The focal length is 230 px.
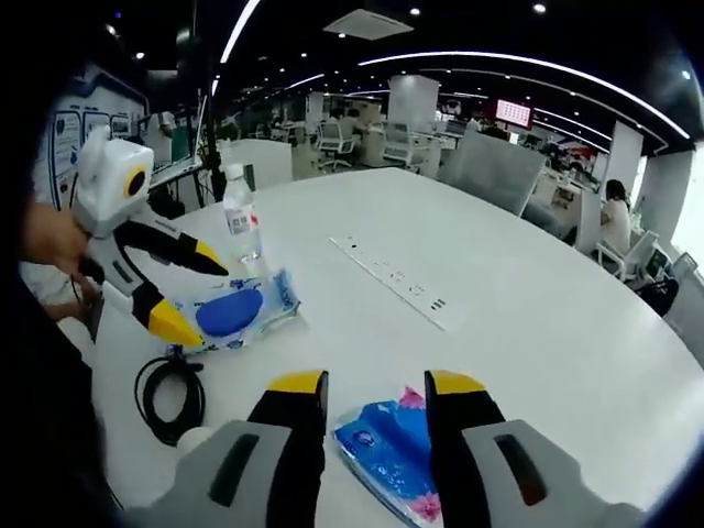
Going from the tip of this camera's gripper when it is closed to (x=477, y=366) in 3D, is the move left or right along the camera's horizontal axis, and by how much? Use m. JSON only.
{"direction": "right", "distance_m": 0.132}

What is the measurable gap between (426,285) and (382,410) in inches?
9.82

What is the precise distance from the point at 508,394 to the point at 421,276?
250 millimetres

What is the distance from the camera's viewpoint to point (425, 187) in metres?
0.855

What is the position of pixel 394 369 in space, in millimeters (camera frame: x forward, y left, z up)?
(267, -29, -122)

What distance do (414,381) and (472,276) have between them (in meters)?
0.254

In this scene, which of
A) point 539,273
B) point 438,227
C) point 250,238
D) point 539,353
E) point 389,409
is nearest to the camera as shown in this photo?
point 389,409

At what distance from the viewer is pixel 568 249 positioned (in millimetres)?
584

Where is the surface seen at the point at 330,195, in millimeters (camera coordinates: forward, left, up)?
(710, 126, 236)

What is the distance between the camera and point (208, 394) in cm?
20.6

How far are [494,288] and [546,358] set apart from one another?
0.169 metres

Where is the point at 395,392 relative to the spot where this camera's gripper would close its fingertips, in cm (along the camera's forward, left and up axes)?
(11.4, -1.8, -8.6)

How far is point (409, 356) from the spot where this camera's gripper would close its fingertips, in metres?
0.169

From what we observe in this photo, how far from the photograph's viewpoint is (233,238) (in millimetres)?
369

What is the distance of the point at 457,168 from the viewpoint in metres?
0.987

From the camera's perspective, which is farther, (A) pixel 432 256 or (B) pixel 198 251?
(A) pixel 432 256

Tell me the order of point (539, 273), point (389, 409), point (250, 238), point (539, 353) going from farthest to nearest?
point (539, 273) > point (250, 238) > point (539, 353) > point (389, 409)

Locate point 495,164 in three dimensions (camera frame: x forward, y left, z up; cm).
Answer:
(82.3, -53.4, 44.8)

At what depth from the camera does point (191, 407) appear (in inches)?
7.02

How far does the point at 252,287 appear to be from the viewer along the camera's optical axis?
346 mm

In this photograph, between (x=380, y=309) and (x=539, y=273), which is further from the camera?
(x=539, y=273)

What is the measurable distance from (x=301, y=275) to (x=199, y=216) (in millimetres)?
496

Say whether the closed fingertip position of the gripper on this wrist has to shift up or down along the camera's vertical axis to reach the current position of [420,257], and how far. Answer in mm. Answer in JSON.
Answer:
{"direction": "up", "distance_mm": 78}

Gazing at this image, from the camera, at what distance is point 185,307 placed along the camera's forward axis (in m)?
0.300

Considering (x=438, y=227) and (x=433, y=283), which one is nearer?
(x=433, y=283)

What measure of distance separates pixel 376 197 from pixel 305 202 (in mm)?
224

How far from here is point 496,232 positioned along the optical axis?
1.953ft
